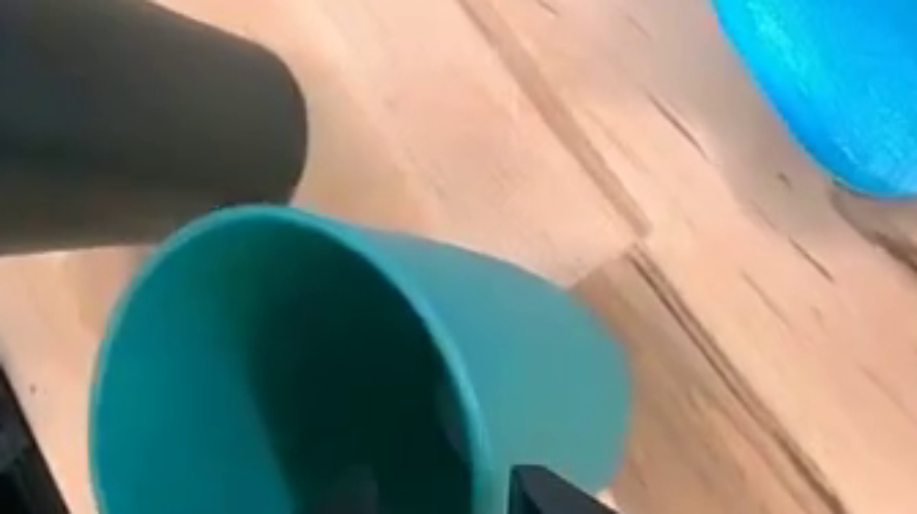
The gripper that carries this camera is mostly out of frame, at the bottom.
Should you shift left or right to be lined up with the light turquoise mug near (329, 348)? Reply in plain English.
Looks like left.
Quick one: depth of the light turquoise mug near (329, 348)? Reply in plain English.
Estimated at 19.0 cm.
